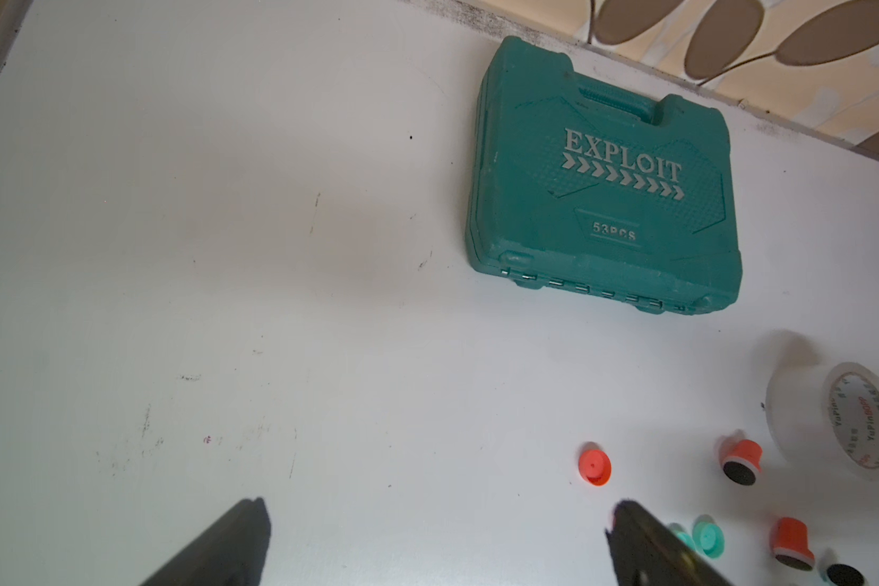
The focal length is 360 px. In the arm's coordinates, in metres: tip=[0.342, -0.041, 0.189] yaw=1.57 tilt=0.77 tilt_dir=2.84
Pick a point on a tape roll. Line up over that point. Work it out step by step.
Tape roll: pixel (831, 416)
Going straight down, the gripper lands at: (373, 455)
Gap right in the picture ≈ 0.395 m
Gap up in the picture ≈ 0.021 m
Picture right, in the arm's axes = (cos(yaw), sin(yaw)) = (cos(1.57), sin(1.57)) = (0.001, 1.000)
Picture up, in the arm's axes = (-sin(yaw), cos(yaw)) = (-1.000, 0.001)
Move = gap right × picture right + gap up × picture up = 0.395 × (0.001, 1.000) + 0.021 × (-1.000, 0.001) = (-0.021, 0.395) m
New position = tip + move = (0.342, -0.041) + (-0.021, 0.395) = (0.321, 0.354) m
Length of the move = √((-0.021)² + 0.395²) = 0.396 m
Already lined up (within 0.02 m)? 0.396 ≥ 0.02, so no
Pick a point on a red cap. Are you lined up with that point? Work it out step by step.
Red cap: pixel (789, 538)
Going straight down, the gripper lands at: (373, 455)
Gap right in the picture ≈ 0.368 m
Gap up in the picture ≈ -0.077 m
Picture right, in the arm's axes = (cos(yaw), sin(yaw)) = (cos(1.57), sin(1.57)) = (0.001, 1.000)
Picture up, in the arm's axes = (-sin(yaw), cos(yaw)) = (-1.000, 0.001)
Move = gap right × picture right + gap up × picture up = 0.368 × (0.001, 1.000) + (-0.077) × (-1.000, 0.001) = (0.077, 0.368) m
New position = tip + move = (0.342, -0.041) + (0.077, 0.368) = (0.419, 0.327) m
Length of the move = √(0.077² + 0.368²) = 0.376 m
Lined up (within 0.02 m)? 0.376 ≥ 0.02, so no
